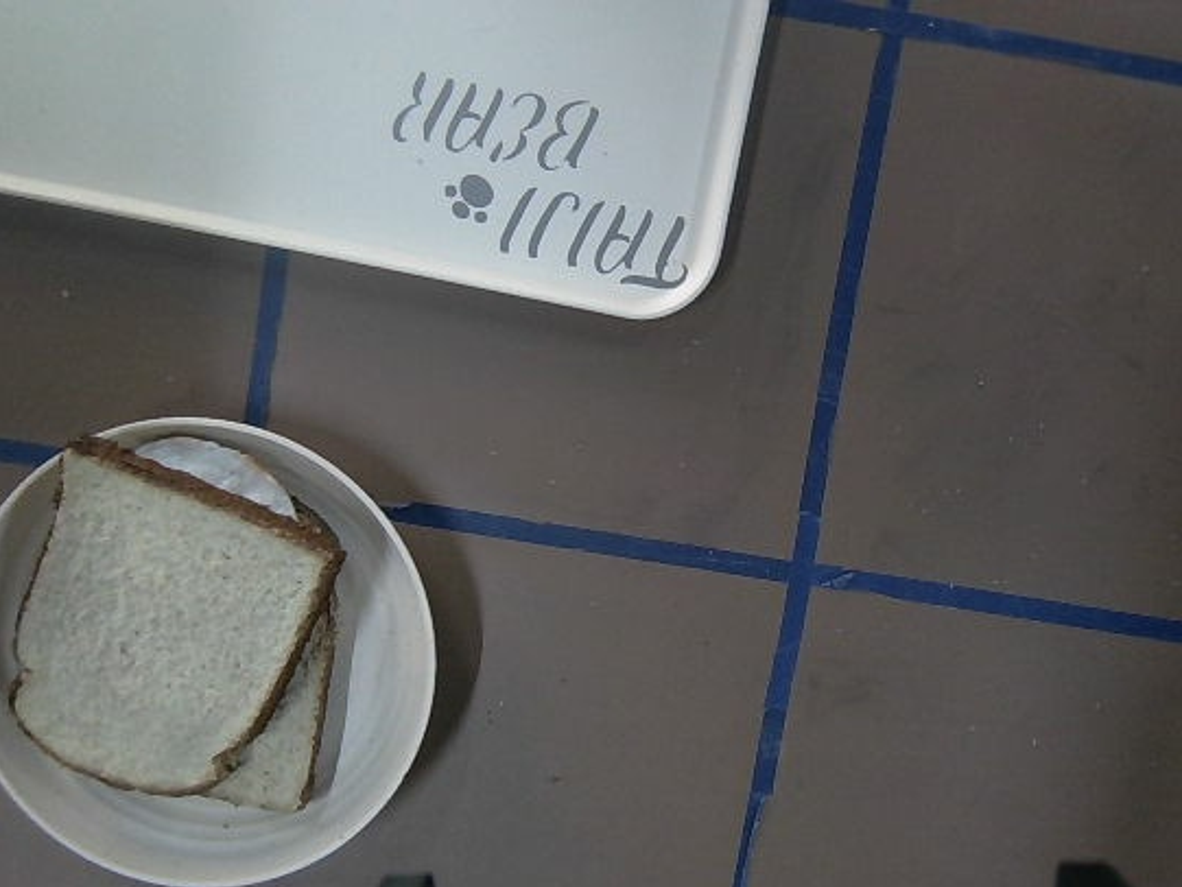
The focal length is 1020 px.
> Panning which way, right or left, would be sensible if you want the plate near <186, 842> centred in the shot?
Left
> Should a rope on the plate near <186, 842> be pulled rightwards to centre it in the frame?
Yes
